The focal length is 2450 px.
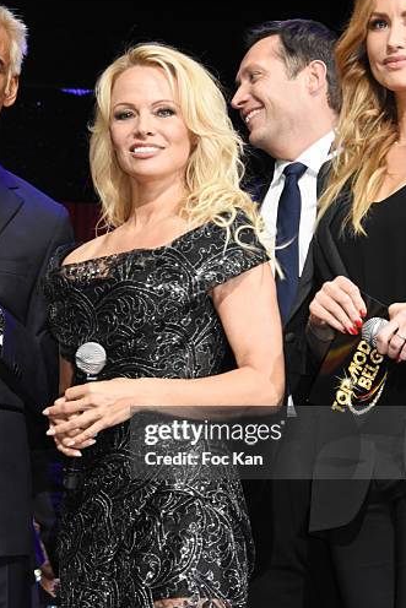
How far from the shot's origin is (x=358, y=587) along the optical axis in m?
4.38

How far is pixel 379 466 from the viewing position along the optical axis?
4352mm

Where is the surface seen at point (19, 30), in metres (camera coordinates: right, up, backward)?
(-0.50, 0.74, -6.60)

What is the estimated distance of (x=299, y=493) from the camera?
4.97m

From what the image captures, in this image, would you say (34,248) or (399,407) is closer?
(399,407)

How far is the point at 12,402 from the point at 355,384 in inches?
53.4

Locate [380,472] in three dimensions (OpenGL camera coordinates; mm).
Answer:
(314, -298, -4336)

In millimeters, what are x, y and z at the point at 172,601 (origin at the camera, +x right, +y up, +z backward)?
(-54, -525, -4329)

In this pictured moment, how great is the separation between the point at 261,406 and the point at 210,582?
422 mm

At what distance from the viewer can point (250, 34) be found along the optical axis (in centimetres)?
695

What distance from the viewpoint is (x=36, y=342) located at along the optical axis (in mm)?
5462

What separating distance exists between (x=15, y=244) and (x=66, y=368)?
769mm

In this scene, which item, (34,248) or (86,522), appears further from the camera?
(34,248)

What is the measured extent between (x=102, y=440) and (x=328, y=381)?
0.48 m

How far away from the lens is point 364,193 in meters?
4.78

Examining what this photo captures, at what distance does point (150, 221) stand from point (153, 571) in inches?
37.9

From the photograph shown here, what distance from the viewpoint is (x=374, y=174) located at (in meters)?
4.82

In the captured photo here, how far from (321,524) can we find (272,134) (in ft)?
7.15

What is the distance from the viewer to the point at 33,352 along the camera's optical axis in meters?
5.39

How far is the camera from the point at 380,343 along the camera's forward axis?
426 cm

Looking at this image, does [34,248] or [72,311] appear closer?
[72,311]
